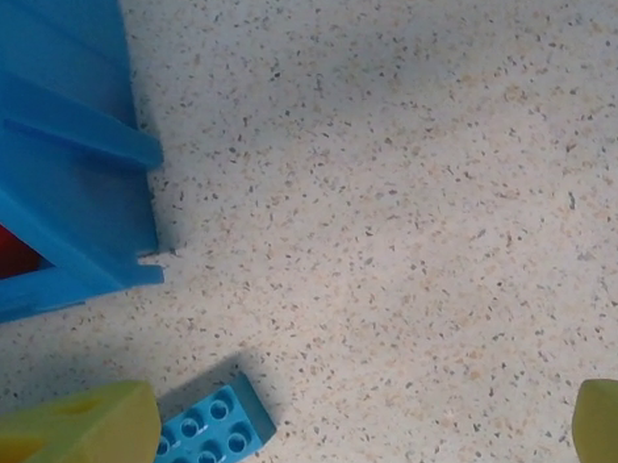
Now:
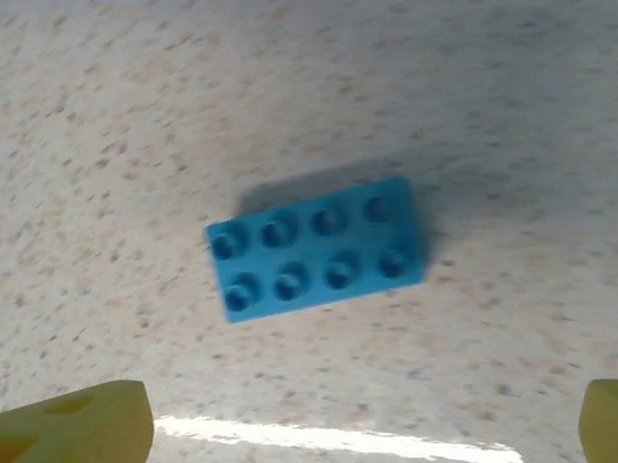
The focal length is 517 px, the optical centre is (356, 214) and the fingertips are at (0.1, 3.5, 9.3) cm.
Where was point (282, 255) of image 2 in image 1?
[170, 457]
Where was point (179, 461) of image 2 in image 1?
out of view
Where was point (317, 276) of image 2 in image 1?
out of view
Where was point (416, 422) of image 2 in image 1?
out of view
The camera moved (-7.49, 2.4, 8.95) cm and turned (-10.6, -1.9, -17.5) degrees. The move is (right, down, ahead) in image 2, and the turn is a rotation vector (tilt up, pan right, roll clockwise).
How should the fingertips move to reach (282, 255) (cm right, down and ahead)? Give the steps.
Same point in image 1: (170, 457)
Lens distortion: small
Corrected for the turn = (170, 457) rotated by (10.6, 1.9, 17.5) degrees = (153, 289)
Shift in x = 153 - 282 = -129 px
Pixels from centre = 153 - 356 = -203 px
Depth = (focal length * move right - pixels from centre * move ahead) / shift = (517 * (-7.49) - (-203) * 8.95) / (-129) = (-3872.33 - (-1816.85)) / (-129) = -2055.48 / (-129) = 15.9 cm
Right of the camera = (x - centre x) * depth / focal length = (282 - 356) * 15.9 / 517 = -2.3 cm
Down from the camera = (y - centre y) * depth / focal length = (255 - 214) * 15.9 / 517 = 1.3 cm
From the fingertips = (right, down, depth) - fingertips = (-2.3, 1.3, 15.9) - (0.1, 3.5, 9.3) = (-2.4, -2.2, 6.6) cm
Would the fingertips close on that exact spot? no
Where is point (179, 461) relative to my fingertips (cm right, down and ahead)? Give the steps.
Same point in image 1: out of view, so can't triangulate
Depth ≈ 18.8 cm
Right of the camera = (x - centre x) * depth / focal length = (179 - 356) * 18.8 / 517 = -6.4 cm
Down from the camera = (y - centre y) * depth / focal length = (461 - 214) * 18.8 / 517 = 9.0 cm
From the fingertips = (right, down, depth) - fingertips = (-6.4, 9.0, 18.8) - (0.1, 3.5, 9.3) = (-6.5, 5.5, 9.5) cm
Would the fingertips close on that exact spot? no
